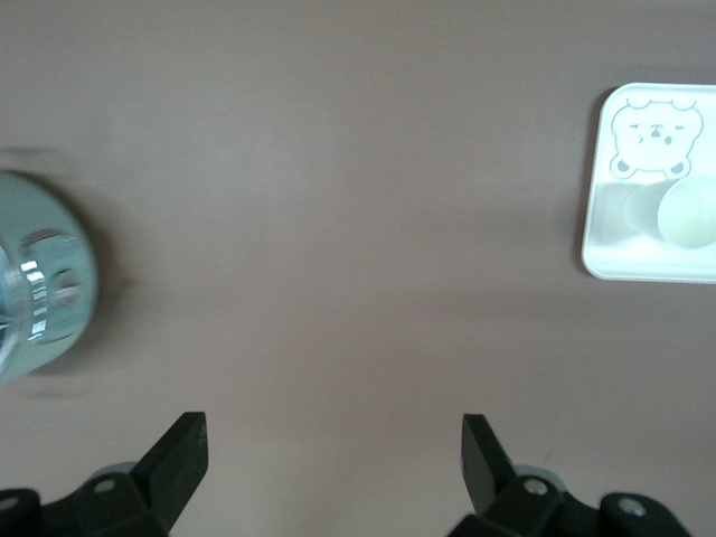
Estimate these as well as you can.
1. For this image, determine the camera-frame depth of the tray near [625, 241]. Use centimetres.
about 51 cm
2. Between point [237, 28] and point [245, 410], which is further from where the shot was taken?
point [245, 410]
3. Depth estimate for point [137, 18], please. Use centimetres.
about 49 cm
